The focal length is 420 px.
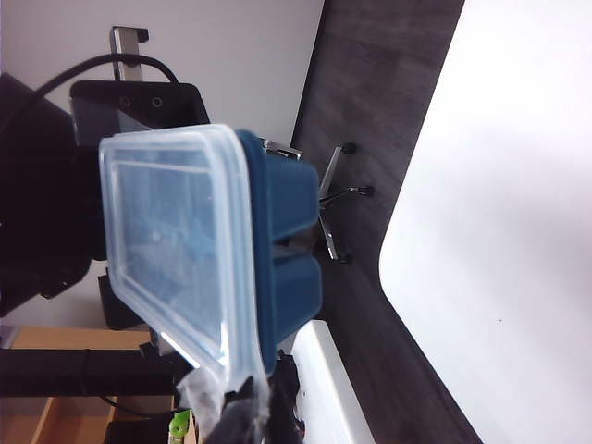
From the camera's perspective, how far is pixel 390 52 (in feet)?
7.162

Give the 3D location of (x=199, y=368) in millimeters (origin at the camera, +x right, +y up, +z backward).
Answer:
(-28, -40, -115)

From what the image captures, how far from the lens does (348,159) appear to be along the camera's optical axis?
255.5 centimetres

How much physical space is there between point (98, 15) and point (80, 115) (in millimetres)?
3198

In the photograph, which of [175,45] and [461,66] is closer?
[461,66]

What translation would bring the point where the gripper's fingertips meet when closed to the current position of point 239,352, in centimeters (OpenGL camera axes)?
(-0.6, 0.5, -0.7)

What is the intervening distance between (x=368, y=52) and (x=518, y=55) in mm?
2283

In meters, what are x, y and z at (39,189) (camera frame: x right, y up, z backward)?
(-0.131, 0.016, -0.212)

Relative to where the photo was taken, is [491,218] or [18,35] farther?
[18,35]

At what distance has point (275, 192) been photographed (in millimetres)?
114

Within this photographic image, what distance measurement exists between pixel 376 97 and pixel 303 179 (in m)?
2.294

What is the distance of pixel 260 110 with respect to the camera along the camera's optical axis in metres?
3.389

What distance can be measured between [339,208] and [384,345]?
0.959 m

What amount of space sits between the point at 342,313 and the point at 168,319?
2.273 meters

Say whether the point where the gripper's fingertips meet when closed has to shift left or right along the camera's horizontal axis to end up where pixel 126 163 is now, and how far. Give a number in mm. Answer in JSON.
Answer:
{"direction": "left", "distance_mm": 56}

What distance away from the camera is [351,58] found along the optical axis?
106.45 inches

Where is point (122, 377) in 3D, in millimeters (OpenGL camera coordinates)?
(-199, -175, -472)

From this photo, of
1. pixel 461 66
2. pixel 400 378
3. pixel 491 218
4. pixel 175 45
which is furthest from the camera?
pixel 175 45

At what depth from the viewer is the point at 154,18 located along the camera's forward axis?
291.8cm

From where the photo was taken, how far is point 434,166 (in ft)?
1.451

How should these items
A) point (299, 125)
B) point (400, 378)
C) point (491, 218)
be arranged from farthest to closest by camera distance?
point (299, 125)
point (400, 378)
point (491, 218)

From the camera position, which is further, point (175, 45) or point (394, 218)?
point (175, 45)

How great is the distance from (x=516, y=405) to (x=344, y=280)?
2081 millimetres

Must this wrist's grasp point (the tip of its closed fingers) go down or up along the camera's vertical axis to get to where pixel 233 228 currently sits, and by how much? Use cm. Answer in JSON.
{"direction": "up", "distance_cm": 3.5}

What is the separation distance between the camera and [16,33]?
275.3 centimetres

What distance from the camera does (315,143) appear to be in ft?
10.437

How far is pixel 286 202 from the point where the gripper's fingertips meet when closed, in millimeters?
48
